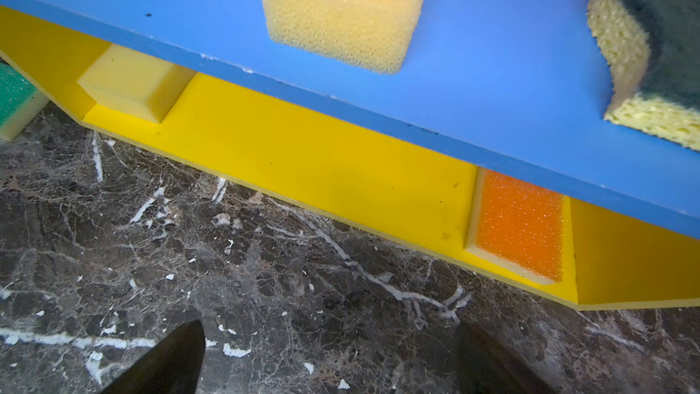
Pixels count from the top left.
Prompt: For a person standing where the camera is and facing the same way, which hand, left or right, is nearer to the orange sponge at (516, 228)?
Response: right

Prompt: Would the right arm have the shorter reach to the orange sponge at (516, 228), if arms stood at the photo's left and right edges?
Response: yes

